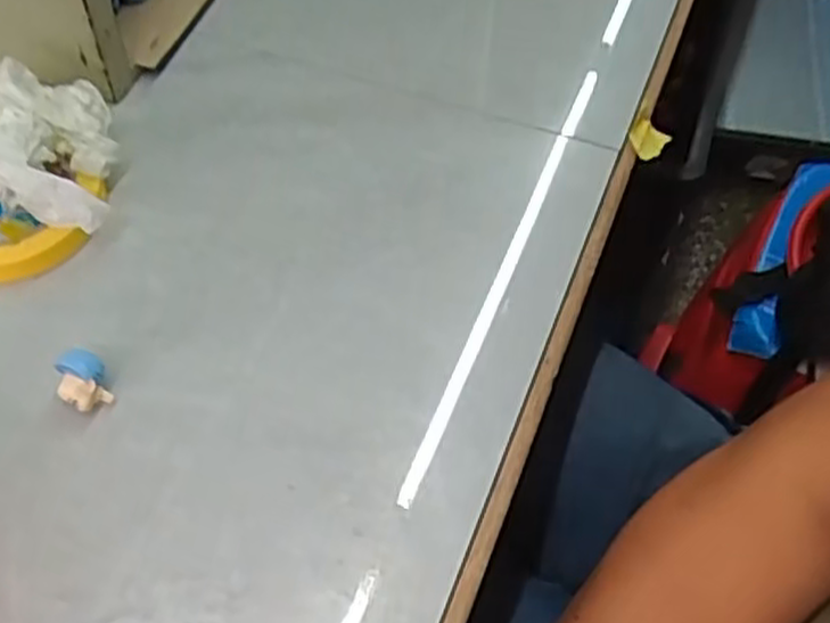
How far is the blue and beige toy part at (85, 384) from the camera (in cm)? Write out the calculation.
Opposite edges: (83, 349), (83, 413)
True size ≈ 3.1 cm
Size in pixels = 413 − 349 = 64 px
Focal length ≈ 860 px
Depth = focal length × true size ÷ size in pixels = 860 × 3.1 ÷ 64 = 41.7 cm
